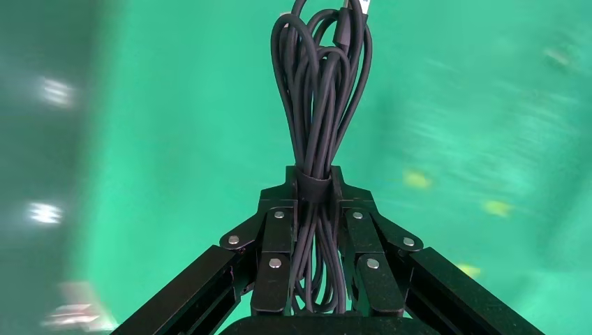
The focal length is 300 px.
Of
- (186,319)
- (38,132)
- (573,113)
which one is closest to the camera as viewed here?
(186,319)

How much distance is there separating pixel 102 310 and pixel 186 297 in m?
0.420

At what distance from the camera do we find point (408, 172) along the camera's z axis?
261 mm

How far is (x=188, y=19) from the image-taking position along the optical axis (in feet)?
0.965

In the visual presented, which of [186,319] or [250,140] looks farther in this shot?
[250,140]

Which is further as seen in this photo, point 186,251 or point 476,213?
point 186,251

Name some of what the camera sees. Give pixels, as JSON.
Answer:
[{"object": "data cable", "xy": [322, 91]}]

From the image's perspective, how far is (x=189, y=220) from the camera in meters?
0.336

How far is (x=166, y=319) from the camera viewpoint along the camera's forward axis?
3.01 inches

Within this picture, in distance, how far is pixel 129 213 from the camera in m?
0.354

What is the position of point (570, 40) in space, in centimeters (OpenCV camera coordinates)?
(19.1, -9.1, 21.1)

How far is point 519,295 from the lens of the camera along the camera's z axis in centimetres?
25.3

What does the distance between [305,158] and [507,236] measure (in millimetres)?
206

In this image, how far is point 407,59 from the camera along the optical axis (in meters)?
0.245

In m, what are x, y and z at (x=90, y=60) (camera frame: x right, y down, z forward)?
(-0.226, -0.121, 0.329)

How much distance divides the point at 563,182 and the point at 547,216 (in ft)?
0.092

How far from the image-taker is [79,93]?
13.32 inches
